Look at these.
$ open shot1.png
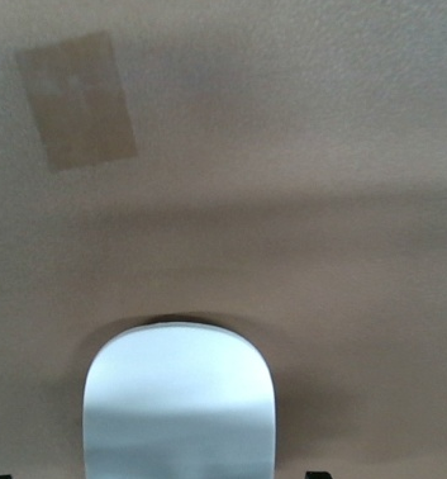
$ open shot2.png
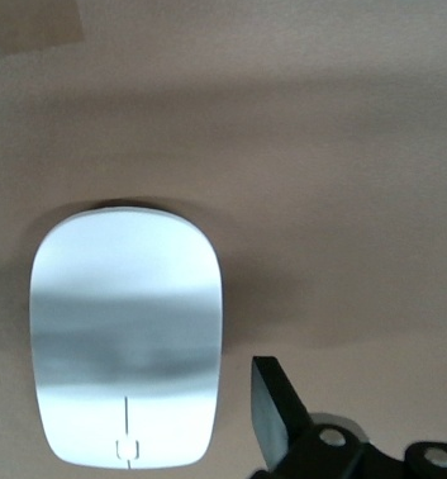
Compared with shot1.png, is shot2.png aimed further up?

No.

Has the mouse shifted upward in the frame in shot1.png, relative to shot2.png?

No.

